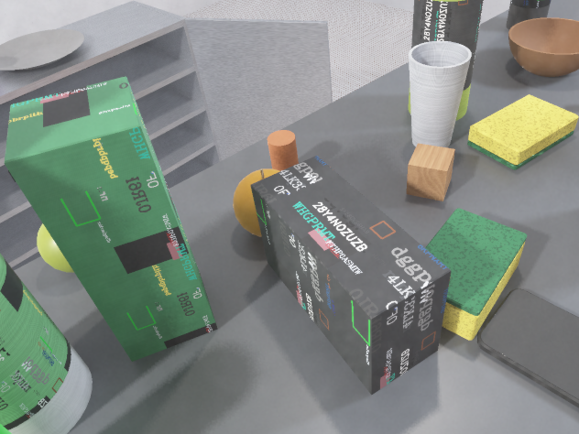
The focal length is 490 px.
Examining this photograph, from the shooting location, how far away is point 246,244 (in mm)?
492

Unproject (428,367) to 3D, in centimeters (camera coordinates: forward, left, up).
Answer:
(36.9, -10.7, -11.7)

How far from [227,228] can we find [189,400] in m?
0.189

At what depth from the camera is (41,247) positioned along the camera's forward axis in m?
0.459

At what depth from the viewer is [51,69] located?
1274 millimetres

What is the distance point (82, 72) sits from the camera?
1575 millimetres

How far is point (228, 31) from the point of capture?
4.665 feet

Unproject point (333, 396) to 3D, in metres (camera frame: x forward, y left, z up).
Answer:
(0.362, -0.033, -0.135)

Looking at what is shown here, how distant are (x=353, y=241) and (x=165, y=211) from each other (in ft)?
0.425

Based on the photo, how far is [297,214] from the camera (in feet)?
1.212

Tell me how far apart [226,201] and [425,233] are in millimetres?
219

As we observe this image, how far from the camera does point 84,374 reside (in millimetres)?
386

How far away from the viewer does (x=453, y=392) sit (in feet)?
1.153

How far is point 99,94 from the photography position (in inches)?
12.46

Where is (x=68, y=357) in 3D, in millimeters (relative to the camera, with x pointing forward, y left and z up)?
(364, 162, -103)

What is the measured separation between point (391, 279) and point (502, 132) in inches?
12.41
